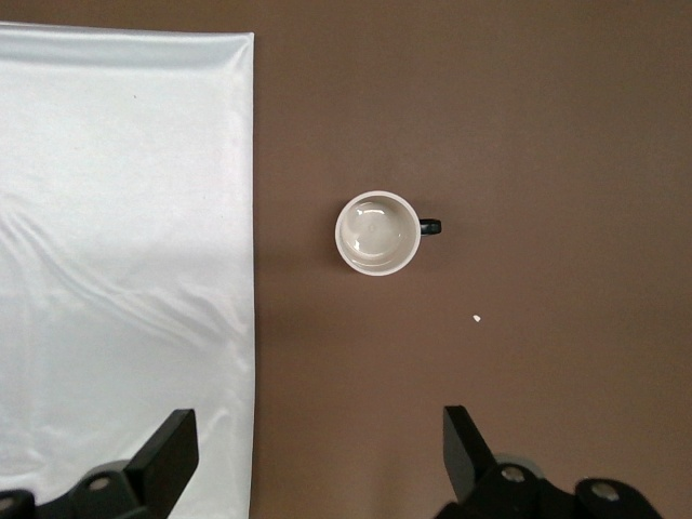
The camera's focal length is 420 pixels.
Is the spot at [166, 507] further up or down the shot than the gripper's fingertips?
down
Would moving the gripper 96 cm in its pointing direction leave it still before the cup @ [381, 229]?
no
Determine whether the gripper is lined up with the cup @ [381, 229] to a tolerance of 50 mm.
no
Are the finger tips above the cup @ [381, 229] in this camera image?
no
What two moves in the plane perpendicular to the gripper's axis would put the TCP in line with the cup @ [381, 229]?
5.6 cm right, 5.6 cm up
